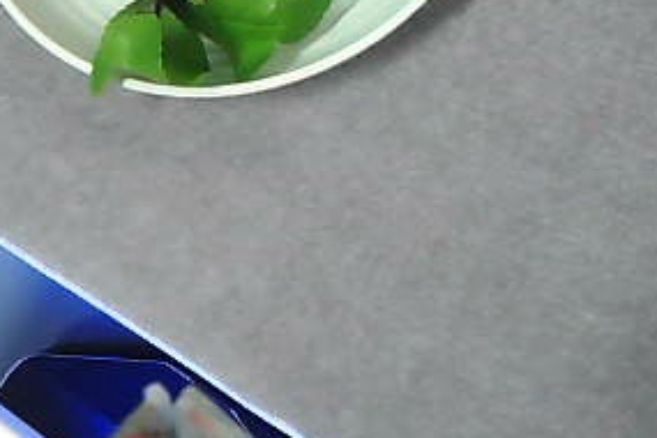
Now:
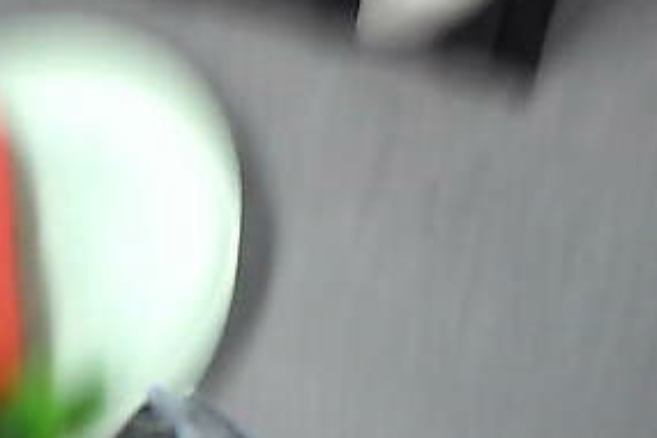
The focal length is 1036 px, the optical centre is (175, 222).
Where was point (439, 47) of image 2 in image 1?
out of view
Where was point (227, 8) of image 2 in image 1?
out of view
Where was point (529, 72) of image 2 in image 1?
out of view
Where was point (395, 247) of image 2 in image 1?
out of view
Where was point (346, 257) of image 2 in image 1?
out of view
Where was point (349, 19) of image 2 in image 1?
out of view
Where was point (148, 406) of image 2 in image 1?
on the gripper
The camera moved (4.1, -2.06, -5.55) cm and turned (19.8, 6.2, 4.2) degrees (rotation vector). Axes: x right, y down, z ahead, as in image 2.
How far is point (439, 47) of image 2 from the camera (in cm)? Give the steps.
In image 1: out of view, so can't triangulate
Depth by eye ~ 46.7 cm
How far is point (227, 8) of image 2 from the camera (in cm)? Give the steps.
In image 1: out of view, so can't triangulate
Depth by eye ~ 50.7 cm
